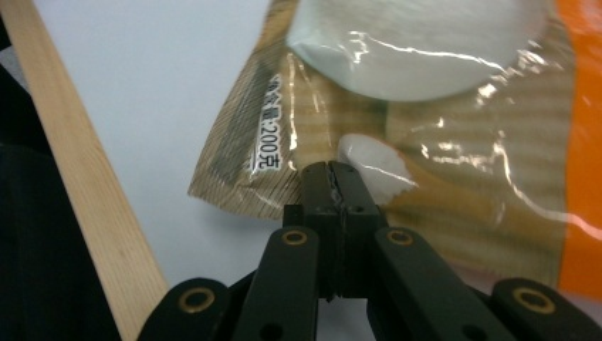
Find the distance between the bag at (455, 142) and the camera. (in inches) A rough figure will do.

4in.

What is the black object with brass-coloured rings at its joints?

It is a robotic or hand-held gripper with two fingers.

Is the point at (303, 151) nearer than 8in to the camera or not? Answer yes or no.

Yes.

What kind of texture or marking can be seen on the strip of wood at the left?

It has a light, natural wood grain.

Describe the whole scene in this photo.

A black two-fingered gripper reaches in from the bottom edge towards a shiny plastic packet lying on a pale surface. The packet is brown, white and orange, with Chinese text printed near one edge. A strip of light wood runs down the left side, with a dark area beyond it.

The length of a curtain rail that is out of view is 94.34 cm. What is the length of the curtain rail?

The curtain rail is 94.34 cm long.

